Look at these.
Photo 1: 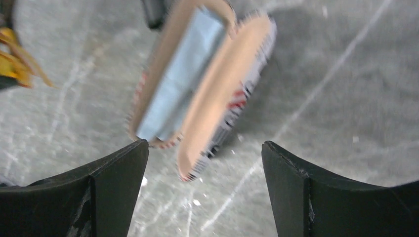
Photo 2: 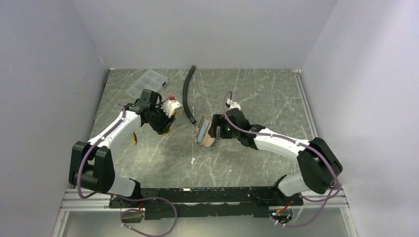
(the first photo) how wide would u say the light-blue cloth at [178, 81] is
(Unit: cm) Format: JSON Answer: {"estimate_cm": 3.6}
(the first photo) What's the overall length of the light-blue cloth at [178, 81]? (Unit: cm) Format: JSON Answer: {"estimate_cm": 13.4}
